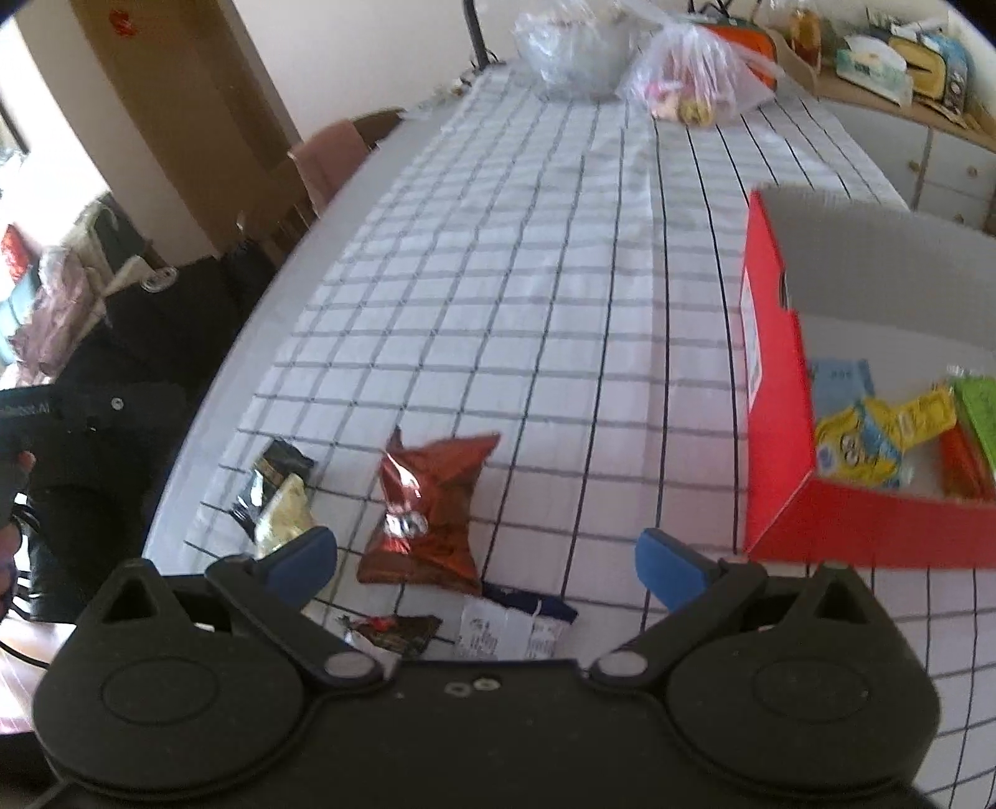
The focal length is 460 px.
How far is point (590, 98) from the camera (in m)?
0.61
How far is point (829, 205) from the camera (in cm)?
22.1
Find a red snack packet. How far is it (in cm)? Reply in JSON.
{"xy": [420, 543], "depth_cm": 23.4}
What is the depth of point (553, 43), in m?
0.55
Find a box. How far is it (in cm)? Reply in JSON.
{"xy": [841, 287], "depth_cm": 26.4}
